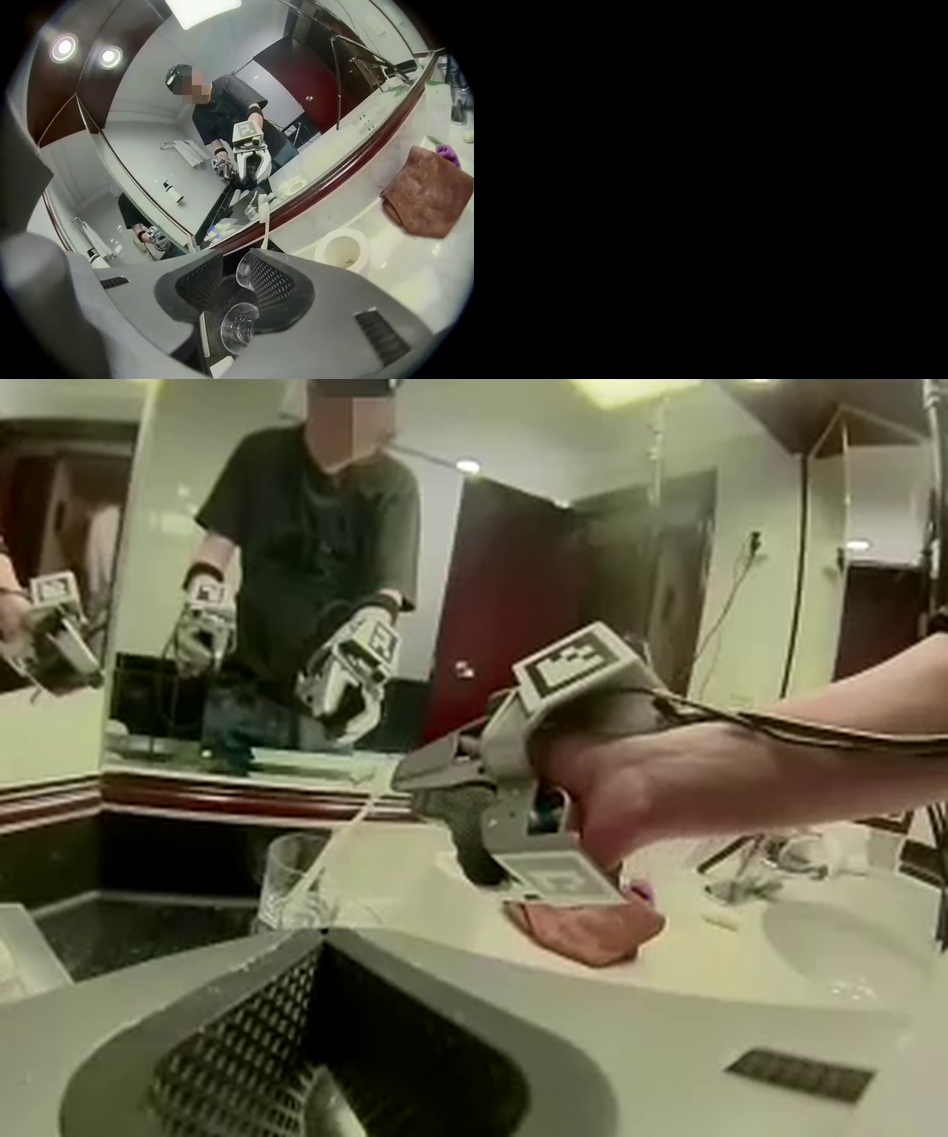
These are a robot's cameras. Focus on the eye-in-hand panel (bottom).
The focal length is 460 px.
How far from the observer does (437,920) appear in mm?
429

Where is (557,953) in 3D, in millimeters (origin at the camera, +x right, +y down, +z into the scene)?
(100, 221, 534)

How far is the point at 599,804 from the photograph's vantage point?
0.251 metres

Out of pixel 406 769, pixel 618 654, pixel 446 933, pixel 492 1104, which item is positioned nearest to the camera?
pixel 492 1104

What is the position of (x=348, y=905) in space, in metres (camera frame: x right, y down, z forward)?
(-0.133, 0.168, 0.500)

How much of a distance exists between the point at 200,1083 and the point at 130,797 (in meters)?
0.389

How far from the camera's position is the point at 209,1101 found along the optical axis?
6.0 centimetres

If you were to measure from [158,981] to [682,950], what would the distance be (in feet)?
2.164

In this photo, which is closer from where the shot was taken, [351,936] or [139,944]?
[351,936]

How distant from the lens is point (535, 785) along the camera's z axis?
266 mm

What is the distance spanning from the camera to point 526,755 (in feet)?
0.873

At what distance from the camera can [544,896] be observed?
28.2 centimetres

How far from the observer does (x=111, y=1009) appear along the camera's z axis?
2.26 inches

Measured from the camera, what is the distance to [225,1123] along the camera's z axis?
6.4cm

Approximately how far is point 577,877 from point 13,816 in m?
0.406

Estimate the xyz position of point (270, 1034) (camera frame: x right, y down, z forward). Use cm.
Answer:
(-3.6, 5.6, 8.0)

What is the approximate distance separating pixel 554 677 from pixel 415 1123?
24.2 centimetres

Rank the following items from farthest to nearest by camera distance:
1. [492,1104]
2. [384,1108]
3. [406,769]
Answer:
[406,769] > [384,1108] > [492,1104]

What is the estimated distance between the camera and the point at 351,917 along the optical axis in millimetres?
482

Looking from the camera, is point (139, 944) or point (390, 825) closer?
point (139, 944)

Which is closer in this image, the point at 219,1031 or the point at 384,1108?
the point at 219,1031

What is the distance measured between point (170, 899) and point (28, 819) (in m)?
0.168

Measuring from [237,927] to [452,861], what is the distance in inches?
8.55
